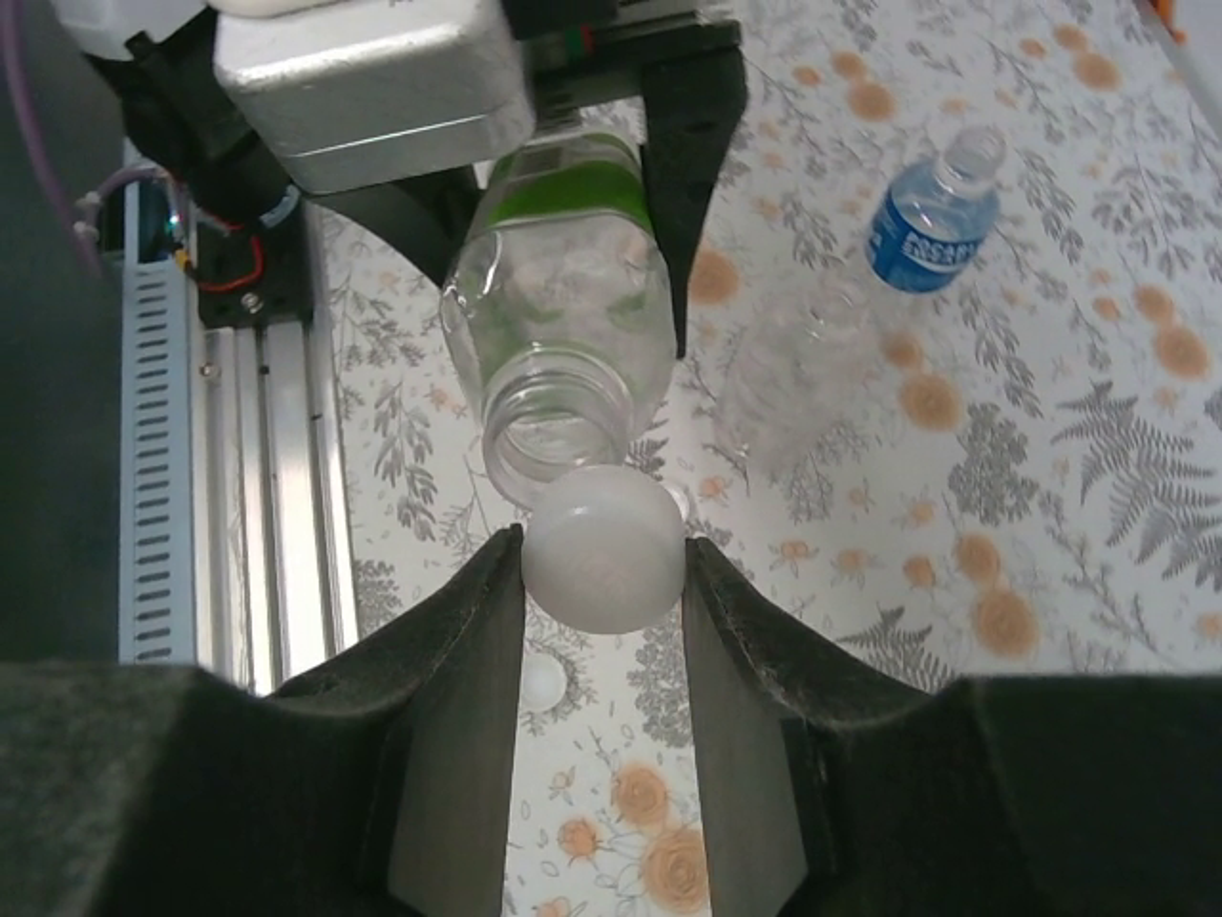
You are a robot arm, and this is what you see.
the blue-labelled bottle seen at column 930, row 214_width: 2 in
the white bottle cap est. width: 1 in
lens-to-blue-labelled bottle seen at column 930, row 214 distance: 16 in
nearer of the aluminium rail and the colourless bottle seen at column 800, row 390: the colourless bottle
